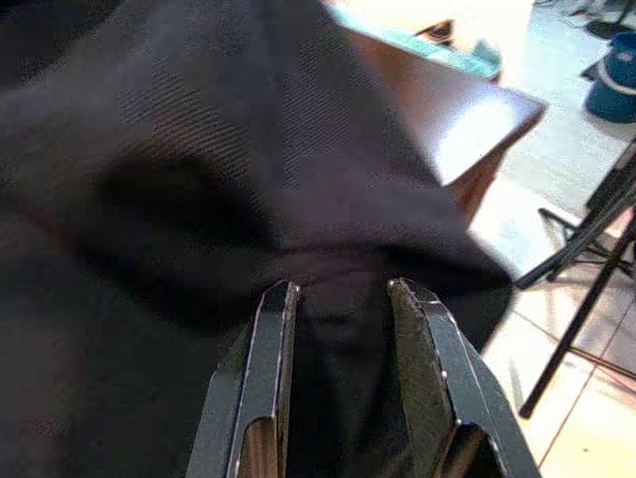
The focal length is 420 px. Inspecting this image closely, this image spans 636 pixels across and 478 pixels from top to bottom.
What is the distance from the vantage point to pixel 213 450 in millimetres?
61

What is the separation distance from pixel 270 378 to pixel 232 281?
0.039 metres

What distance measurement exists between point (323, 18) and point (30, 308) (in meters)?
0.102

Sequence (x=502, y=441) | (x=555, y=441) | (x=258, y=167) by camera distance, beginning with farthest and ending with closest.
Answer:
(x=555, y=441)
(x=258, y=167)
(x=502, y=441)

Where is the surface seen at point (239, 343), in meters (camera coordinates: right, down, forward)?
(-0.015, 0.020, 0.080)

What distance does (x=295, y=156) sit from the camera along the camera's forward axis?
0.098 m

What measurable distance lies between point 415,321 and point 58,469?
0.076 metres

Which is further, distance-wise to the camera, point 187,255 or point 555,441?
point 555,441

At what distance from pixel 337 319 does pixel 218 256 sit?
3.4 centimetres

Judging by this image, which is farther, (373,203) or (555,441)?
(555,441)

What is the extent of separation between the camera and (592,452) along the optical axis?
2.684 feet

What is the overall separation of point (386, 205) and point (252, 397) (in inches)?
2.44

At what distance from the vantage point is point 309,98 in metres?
0.107

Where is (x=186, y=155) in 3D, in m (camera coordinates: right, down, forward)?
(-0.023, -0.015, 0.075)

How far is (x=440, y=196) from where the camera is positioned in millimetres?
123

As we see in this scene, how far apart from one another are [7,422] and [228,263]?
0.175 feet

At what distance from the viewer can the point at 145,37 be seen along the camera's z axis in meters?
0.082

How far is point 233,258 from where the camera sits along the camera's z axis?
0.108 metres

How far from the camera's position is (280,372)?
2.81 inches

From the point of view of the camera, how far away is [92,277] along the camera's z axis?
0.093 m

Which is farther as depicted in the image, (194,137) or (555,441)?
(555,441)

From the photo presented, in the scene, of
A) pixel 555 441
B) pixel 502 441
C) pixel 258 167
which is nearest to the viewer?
pixel 502 441

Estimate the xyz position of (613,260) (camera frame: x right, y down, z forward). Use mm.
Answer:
(570, 42, 802)
